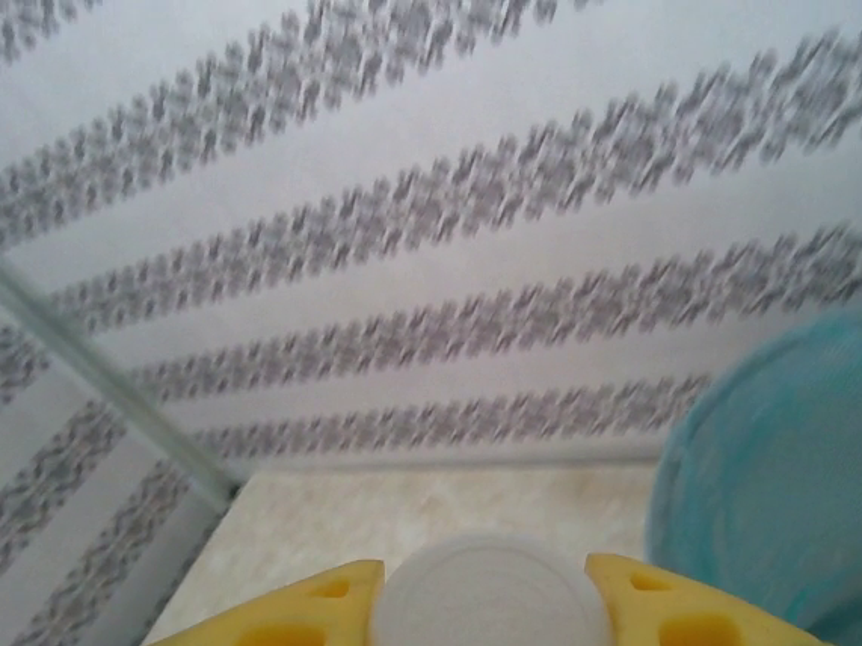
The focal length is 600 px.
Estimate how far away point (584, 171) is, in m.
0.45
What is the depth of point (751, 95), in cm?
38.1
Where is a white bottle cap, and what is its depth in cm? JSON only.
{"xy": [491, 630], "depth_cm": 6.9}
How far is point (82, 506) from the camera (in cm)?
78.2
